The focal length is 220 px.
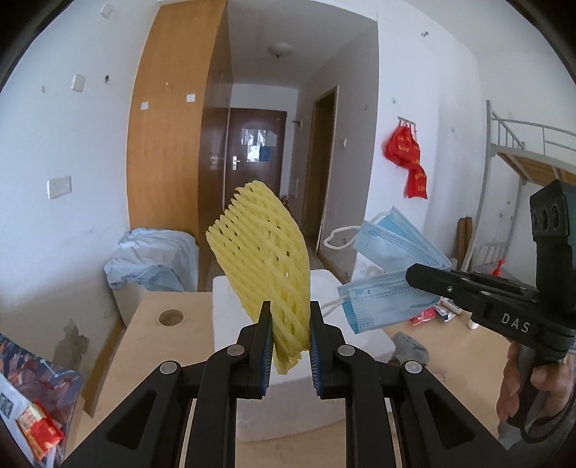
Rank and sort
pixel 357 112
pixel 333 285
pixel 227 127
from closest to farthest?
1. pixel 333 285
2. pixel 357 112
3. pixel 227 127

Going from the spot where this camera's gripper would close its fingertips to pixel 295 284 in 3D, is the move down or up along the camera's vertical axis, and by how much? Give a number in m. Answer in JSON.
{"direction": "up", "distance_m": 0.020}

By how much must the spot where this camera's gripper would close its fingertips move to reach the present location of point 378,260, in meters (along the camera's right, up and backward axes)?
(0.077, 0.027, -0.049)

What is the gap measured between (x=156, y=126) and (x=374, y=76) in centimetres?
170.4

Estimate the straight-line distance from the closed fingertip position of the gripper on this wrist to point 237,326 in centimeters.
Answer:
10.5

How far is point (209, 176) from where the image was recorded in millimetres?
1914

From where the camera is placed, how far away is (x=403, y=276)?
0.511 feet

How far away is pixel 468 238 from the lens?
1.938 metres

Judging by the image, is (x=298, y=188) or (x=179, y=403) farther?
(x=298, y=188)

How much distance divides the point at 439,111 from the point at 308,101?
80.02 inches

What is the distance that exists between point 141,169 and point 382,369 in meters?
1.732

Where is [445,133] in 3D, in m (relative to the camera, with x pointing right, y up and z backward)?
(1.500, 1.131, -1.512)

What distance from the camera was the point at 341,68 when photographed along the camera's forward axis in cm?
174.2

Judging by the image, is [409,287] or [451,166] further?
[451,166]

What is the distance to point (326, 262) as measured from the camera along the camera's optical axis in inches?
94.40

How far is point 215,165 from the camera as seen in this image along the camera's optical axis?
2.324 metres

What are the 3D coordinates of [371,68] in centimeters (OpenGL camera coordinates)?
(68.3, 150.9, -128.0)

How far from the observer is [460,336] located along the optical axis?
1.312 feet

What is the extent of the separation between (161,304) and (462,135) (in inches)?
108.03

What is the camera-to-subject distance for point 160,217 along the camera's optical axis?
1434mm

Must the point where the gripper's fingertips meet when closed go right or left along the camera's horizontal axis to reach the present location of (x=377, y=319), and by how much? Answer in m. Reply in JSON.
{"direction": "right", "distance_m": 0.069}

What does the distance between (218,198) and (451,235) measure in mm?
2953

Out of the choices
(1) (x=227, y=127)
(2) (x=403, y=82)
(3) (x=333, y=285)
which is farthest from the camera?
(1) (x=227, y=127)

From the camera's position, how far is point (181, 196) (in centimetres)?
141.6

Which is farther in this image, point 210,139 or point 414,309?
point 210,139

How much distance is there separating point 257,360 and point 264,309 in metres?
0.027

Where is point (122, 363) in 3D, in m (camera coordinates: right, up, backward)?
(-0.300, -0.203, -0.275)
